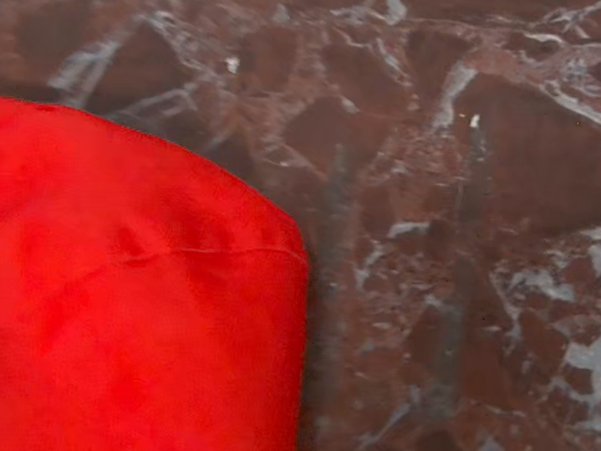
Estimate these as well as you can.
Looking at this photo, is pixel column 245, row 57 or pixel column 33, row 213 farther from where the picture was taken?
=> In terms of distance to the camera, between pixel column 245, row 57 and pixel column 33, row 213 the larger belongs to pixel column 245, row 57.
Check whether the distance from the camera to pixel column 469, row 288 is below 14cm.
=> no
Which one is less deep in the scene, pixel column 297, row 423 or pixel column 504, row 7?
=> Comparing pixel column 297, row 423 with pixel column 504, row 7, the nearer to the camera is pixel column 297, row 423.
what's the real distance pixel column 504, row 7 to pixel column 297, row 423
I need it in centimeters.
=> The straight-line distance between pixel column 504, row 7 and pixel column 297, row 423 is 17.4cm.
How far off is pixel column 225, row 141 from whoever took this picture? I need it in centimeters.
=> From the lens, pixel column 225, row 141 is about 23.2cm away.
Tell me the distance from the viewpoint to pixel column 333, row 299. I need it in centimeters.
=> The range from the camera to pixel column 333, row 299 is 20.3cm.
